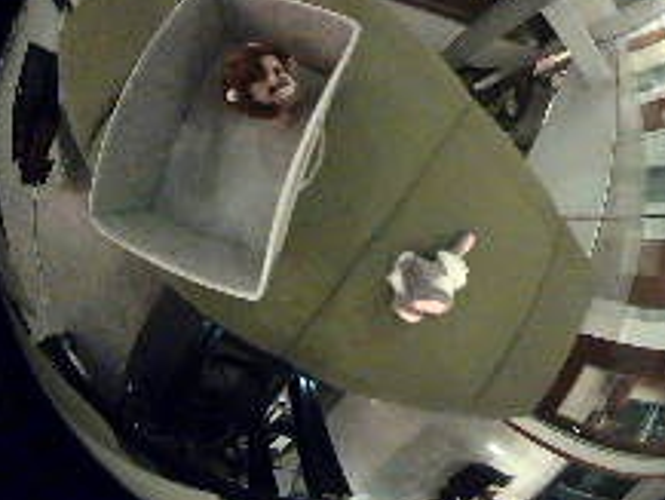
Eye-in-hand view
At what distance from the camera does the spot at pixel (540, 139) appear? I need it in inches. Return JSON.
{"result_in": 102.5}
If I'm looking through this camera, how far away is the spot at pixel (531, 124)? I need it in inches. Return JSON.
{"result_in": 116.8}
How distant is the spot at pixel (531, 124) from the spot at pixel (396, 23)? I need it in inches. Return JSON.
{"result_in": 197.2}
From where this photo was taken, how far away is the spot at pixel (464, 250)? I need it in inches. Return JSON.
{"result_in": 17.0}
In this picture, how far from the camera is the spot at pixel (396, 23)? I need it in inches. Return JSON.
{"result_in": 13.7}
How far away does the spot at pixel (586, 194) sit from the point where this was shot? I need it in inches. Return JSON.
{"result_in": 62.0}
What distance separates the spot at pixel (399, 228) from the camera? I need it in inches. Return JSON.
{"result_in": 17.5}
